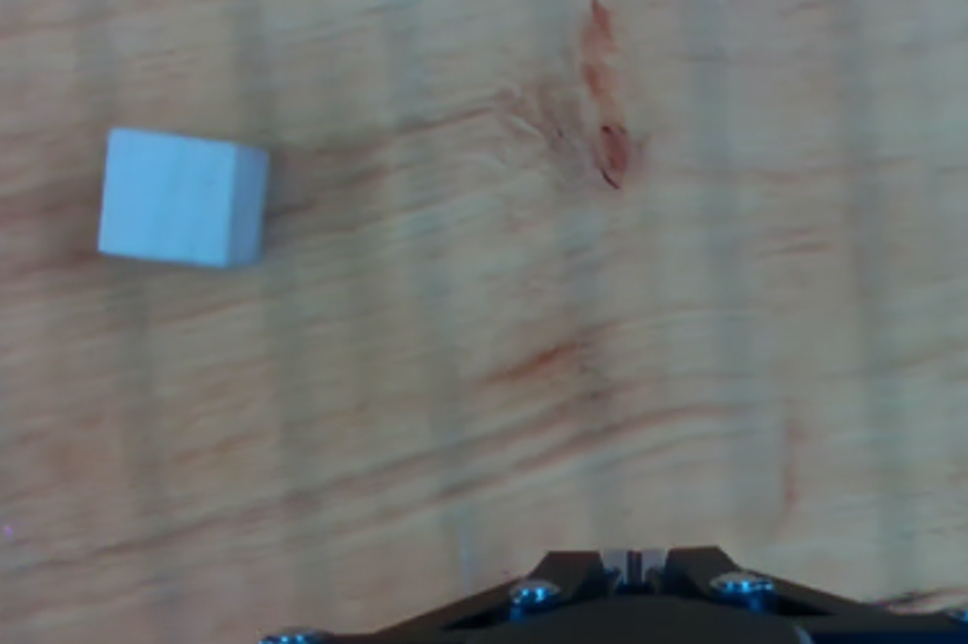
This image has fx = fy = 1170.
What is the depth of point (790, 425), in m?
0.324
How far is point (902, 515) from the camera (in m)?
0.327
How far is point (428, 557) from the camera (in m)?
0.320
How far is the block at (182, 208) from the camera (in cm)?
28.6
